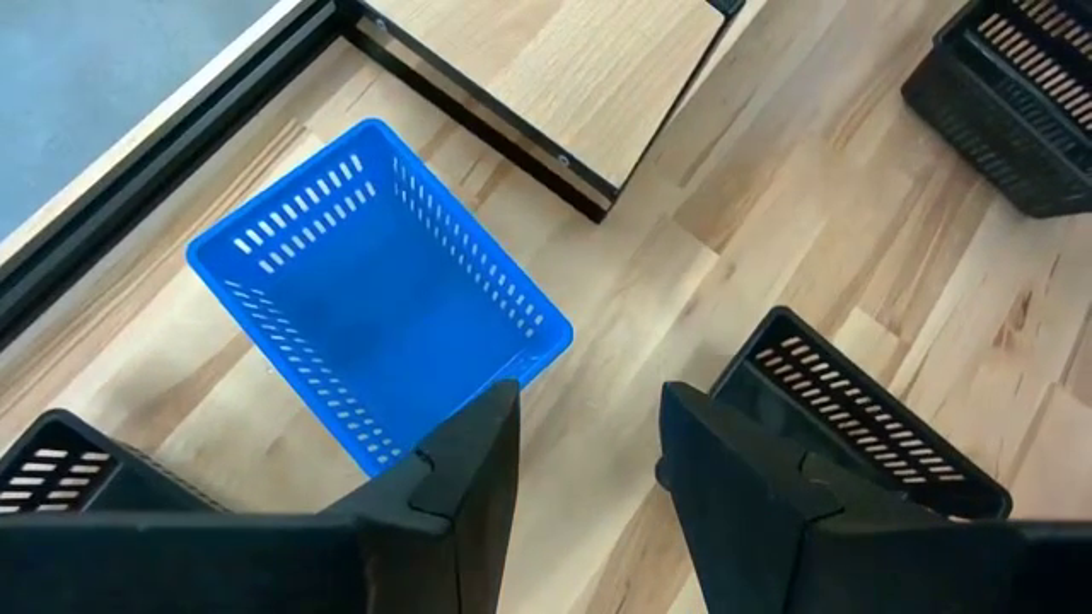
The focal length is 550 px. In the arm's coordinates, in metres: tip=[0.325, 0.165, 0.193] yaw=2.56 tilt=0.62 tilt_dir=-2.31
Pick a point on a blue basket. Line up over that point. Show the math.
Blue basket: pixel (393, 312)
Spot straight below the gripper: (528, 440)
Error right in the picture ≈ -0.079 m
Error up in the picture ≈ 0.070 m
Picture right, in the arm's axes = (cos(yaw), sin(yaw)) = (cos(2.56), sin(2.56)) = (-0.836, 0.549)
Picture up, in the arm's axes = (-sin(yaw), cos(yaw)) = (-0.549, -0.836)
Move = error right * picture right + error up * picture up = -0.079 * (-0.836, 0.549) + 0.070 * (-0.549, -0.836) = (0.028, -0.102) m
Goal = tip + move = (0.325, 0.165) + (0.028, -0.102) = (0.353, 0.063) m
Length of the move = sqrt(0.028^2 + (-0.102)^2) = 0.106 m
Lined up before moving (within 0.02 m)? 0.106 >= 0.02, so no
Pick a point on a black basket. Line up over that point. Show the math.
Black basket: pixel (999, 86)
Spot straight below the gripper: (528, 440)
Error right in the picture ≈ 0.290 m
Error up in the picture ≈ 0.214 m
Picture right, in the arm's axes = (cos(yaw), sin(yaw)) = (cos(2.56), sin(2.56)) = (-0.836, 0.549)
Picture up, in the arm's axes = (-sin(yaw), cos(yaw)) = (-0.549, -0.836)
Move = error right * picture right + error up * picture up = 0.290 * (-0.836, 0.549) + 0.214 * (-0.549, -0.836) = (-0.360, -0.020) m
Goal = tip + move = (0.325, 0.165) + (-0.360, -0.020) = (-0.035, 0.145) m
Length of the move = sqrt((-0.360)^2 + (-0.020)^2) = 0.361 m
Lined up before moving (within 0.02 m)? 0.361 >= 0.02, so no
